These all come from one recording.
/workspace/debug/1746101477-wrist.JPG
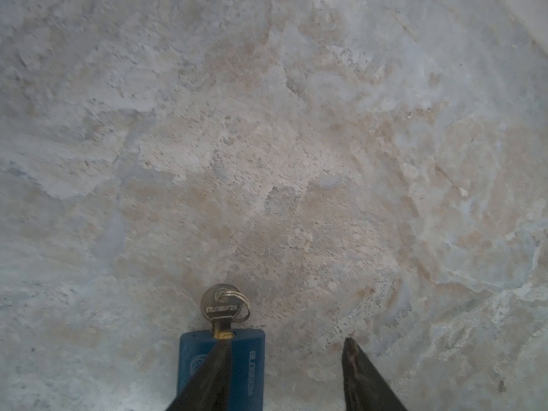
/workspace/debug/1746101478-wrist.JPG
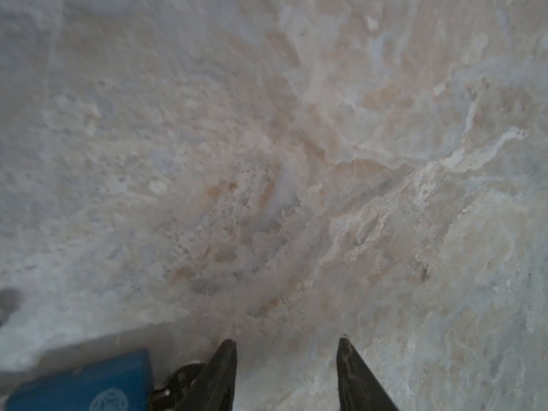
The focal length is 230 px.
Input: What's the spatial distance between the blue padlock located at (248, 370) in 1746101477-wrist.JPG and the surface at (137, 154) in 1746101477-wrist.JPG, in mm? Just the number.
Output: 107
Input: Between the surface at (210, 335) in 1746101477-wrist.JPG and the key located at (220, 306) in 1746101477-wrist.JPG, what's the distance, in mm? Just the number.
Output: 12
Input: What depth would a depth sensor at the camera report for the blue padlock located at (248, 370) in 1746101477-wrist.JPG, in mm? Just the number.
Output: 98
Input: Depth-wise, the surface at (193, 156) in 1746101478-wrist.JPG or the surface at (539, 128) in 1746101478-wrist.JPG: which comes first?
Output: surface at (193, 156) in 1746101478-wrist.JPG
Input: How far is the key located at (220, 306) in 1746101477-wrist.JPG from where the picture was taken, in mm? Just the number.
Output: 107
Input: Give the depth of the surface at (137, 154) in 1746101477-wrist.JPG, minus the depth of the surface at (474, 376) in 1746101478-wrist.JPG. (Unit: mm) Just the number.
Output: -41
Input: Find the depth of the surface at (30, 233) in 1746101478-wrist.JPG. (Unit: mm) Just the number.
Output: 74
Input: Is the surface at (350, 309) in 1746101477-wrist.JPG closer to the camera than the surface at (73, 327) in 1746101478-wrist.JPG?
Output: no
